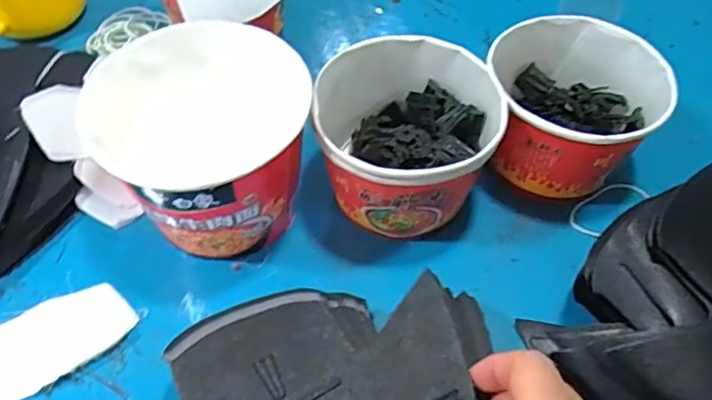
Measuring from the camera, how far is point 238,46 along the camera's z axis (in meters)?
0.363

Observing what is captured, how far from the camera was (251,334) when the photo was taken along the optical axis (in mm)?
321

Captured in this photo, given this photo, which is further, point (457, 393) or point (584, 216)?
point (584, 216)

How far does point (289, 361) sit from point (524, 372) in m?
0.122

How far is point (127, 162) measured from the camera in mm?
306

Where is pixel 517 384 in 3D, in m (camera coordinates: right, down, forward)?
(0.074, 0.084, 0.263)

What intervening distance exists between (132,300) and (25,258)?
0.085 metres

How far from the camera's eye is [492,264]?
1.293 ft

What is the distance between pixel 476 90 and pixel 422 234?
10.3 centimetres

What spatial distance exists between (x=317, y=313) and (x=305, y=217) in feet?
0.341

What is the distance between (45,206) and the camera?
39.8cm

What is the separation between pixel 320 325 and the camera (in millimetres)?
322

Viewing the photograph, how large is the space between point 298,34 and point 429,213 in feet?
0.965

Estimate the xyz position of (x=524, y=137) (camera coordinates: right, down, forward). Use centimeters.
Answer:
(11.0, -4.1, 37.8)

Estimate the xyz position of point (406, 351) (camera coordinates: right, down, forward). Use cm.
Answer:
(2.7, 8.2, 31.3)

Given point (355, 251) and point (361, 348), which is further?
point (355, 251)

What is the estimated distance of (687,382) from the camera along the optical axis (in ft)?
0.904

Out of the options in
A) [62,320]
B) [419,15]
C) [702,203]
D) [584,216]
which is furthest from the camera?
[419,15]

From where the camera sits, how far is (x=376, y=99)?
1.391 feet

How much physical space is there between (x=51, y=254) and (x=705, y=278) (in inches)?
15.79

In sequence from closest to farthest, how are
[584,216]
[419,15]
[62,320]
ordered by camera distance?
1. [62,320]
2. [584,216]
3. [419,15]

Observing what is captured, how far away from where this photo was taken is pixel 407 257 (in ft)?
1.295

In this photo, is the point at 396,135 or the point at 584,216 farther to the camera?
the point at 584,216
